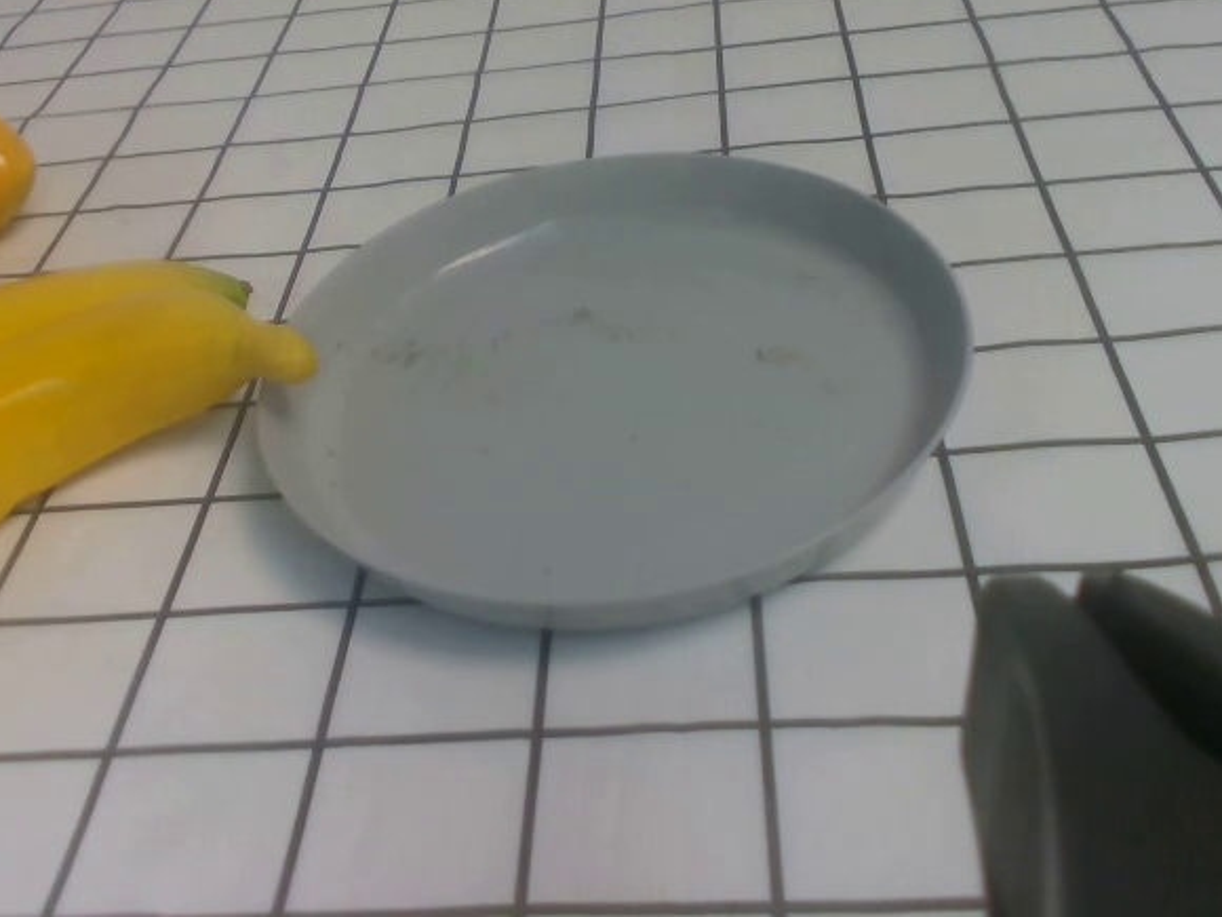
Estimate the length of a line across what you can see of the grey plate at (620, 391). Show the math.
True span: about 18.7 cm
Edge pixels: (261, 440), (971, 345)
Apparent span = sqrt((971 - 261)^2 + (440 - 345)^2) = 716 px
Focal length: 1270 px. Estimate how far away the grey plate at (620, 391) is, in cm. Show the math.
Depth = focal length * true span / apparent span = 1270 * 18.7 / 716 = 33.2 cm
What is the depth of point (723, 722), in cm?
27.3
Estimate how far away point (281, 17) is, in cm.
60.0
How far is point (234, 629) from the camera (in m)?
0.314
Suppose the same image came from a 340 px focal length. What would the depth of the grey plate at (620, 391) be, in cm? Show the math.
Depth = focal length * true span / apparent span = 340 * 18.7 / 716 = 8.9 cm
